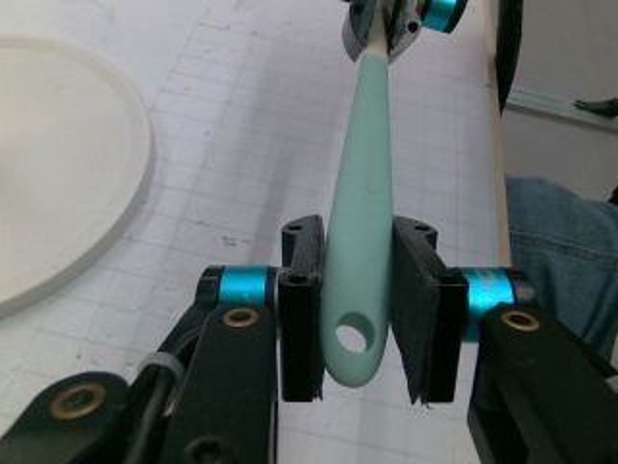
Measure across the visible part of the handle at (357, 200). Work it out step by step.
Physical size ~ 1.5 cm
Endpoints: (332, 199), (392, 202)
Size in pixels = sqrt((392 - 332)**2 + (202 - 199)**2) = 60 px
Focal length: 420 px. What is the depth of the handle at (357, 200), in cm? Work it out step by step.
Depth = focal length * physical size / size in pixels = 420 * 1.5 / 60 = 10.5 cm
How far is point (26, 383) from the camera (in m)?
0.197
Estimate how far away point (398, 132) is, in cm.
30.1
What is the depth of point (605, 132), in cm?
122.8
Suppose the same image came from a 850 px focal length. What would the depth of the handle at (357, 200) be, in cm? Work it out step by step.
Depth = focal length * physical size / size in pixels = 850 * 1.5 / 60 = 21.2 cm
